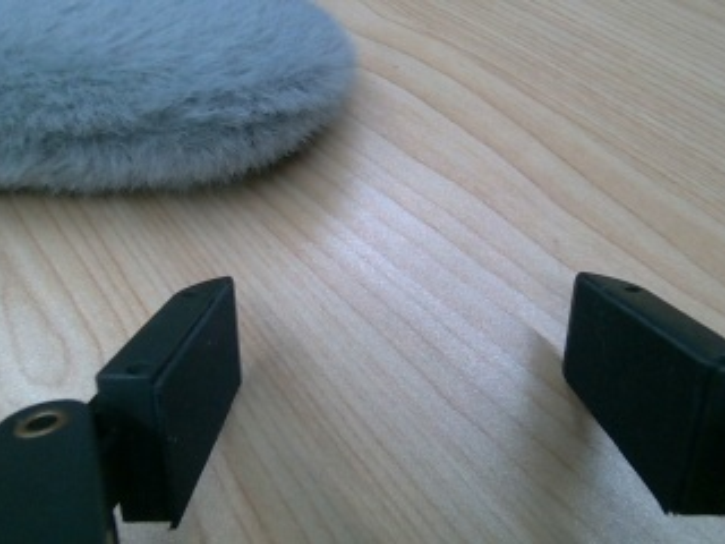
the surface at (3, 168) camera range = 4.5 inches.
straight-line distance the surface at (470, 366) to the surface at (531, 232) = 1.5 inches.
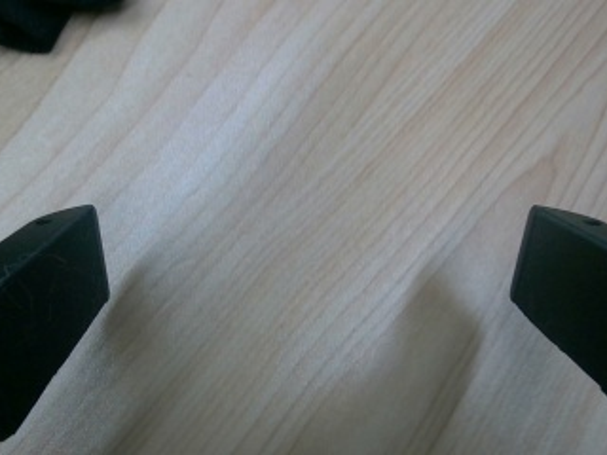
the surface at (93, 109) camera range = 4.5 inches.
straight-line distance the surface at (93, 109) to the surface at (57, 332) = 2.9 inches.
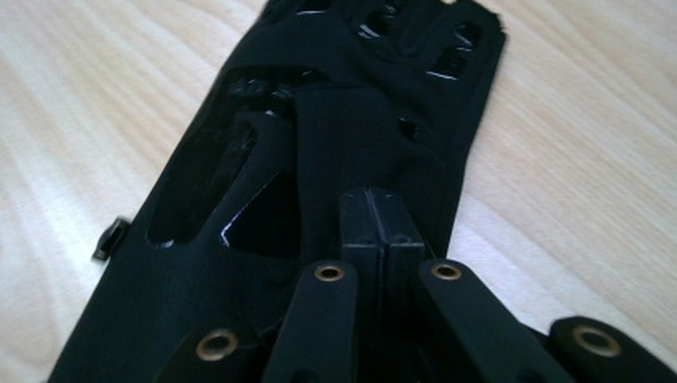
the surface at (532, 232) camera range = 4.7 inches.
straight-line distance the surface at (264, 88) to the surface at (572, 252) = 4.7 inches.
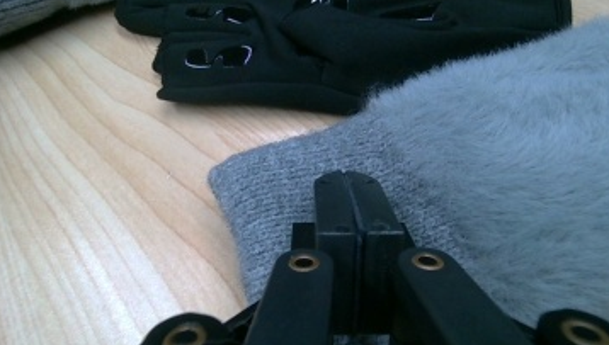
the surface at (56, 58) camera range = 7.9 inches.
straight-line distance the surface at (204, 211) to the surface at (56, 58) = 5.3 inches.
